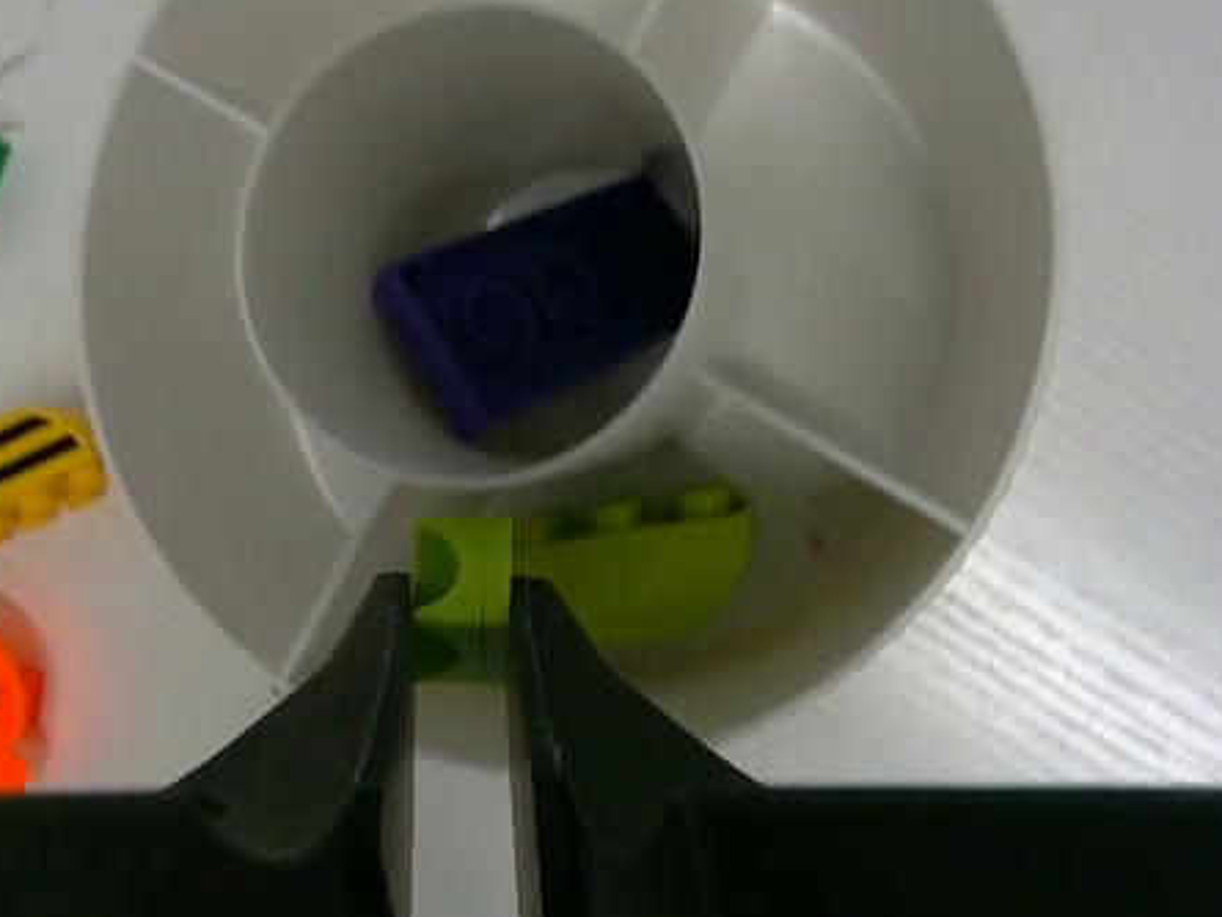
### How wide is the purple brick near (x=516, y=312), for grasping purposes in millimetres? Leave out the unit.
30

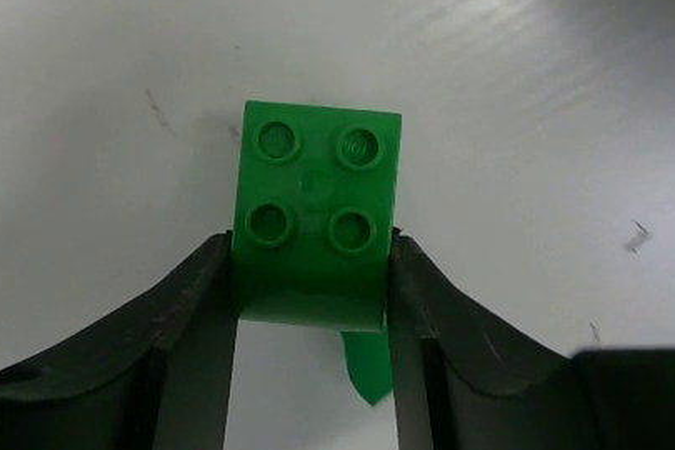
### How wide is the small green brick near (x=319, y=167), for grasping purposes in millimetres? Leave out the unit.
31

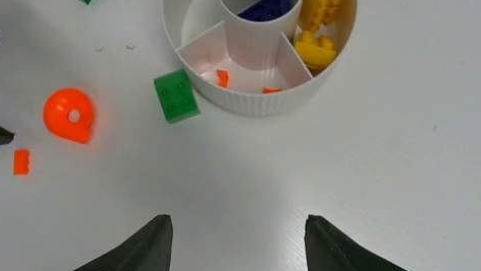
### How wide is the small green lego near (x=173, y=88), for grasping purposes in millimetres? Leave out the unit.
30

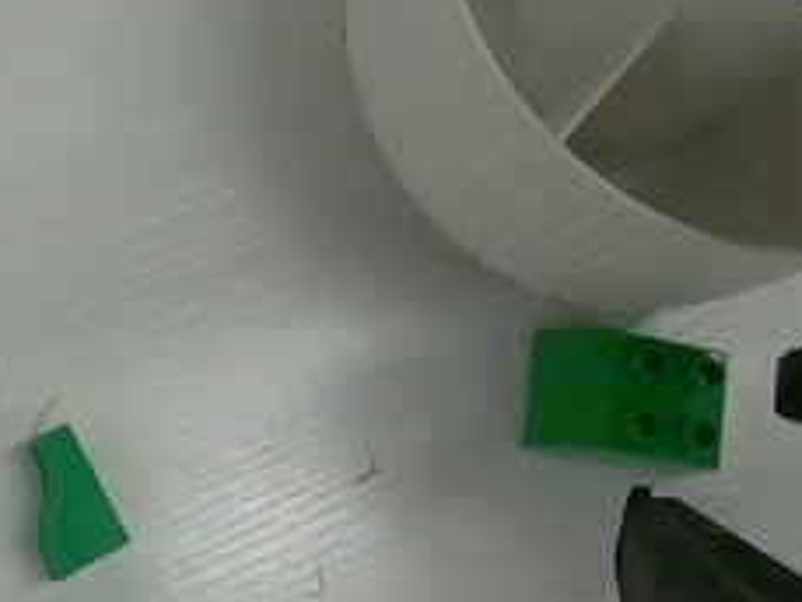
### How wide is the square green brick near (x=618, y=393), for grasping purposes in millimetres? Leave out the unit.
32

